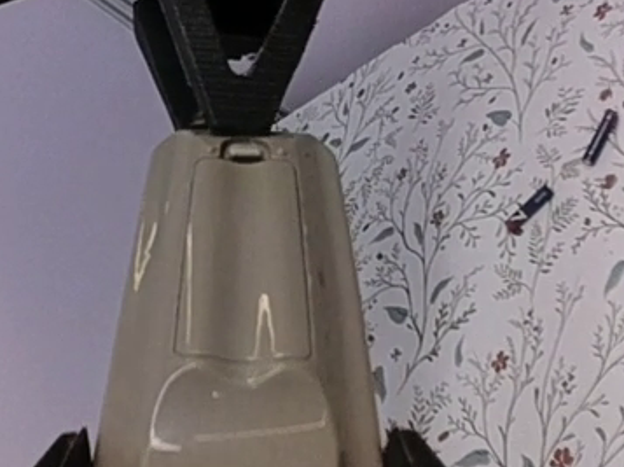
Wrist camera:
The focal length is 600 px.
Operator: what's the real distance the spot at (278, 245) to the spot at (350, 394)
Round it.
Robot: 3 cm
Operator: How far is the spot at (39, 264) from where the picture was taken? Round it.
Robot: 67 cm
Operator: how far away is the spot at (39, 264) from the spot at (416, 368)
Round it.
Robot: 47 cm
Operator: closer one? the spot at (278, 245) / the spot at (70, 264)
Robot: the spot at (278, 245)
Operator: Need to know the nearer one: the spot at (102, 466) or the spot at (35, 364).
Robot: the spot at (102, 466)
